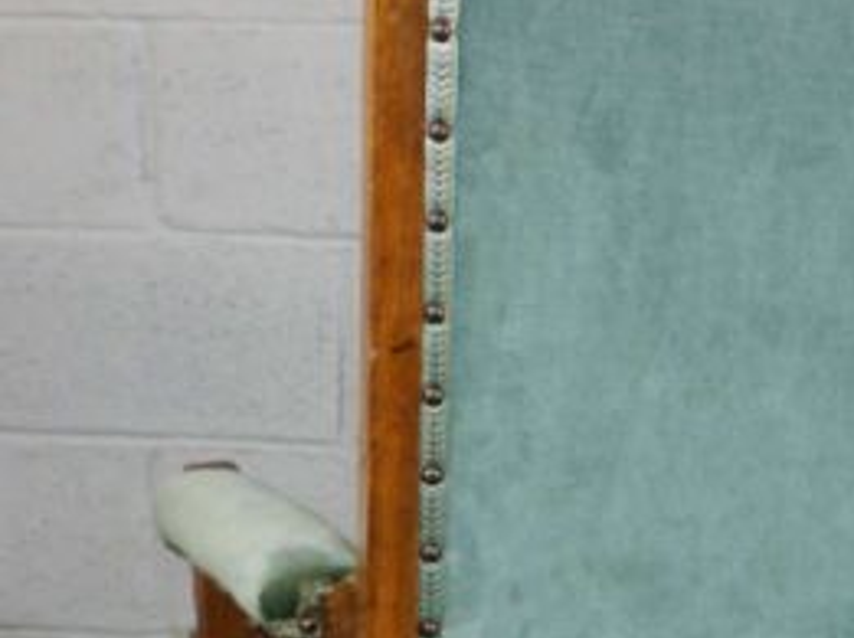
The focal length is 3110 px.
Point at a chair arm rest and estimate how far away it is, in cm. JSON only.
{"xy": [253, 541], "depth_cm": 212.6}
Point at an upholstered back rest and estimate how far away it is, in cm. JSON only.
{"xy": [783, 240], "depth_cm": 195.2}
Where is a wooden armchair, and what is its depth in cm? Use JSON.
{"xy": [737, 368], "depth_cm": 196.9}
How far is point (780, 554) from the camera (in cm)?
202.9
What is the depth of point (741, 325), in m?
1.960
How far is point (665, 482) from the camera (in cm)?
197.8
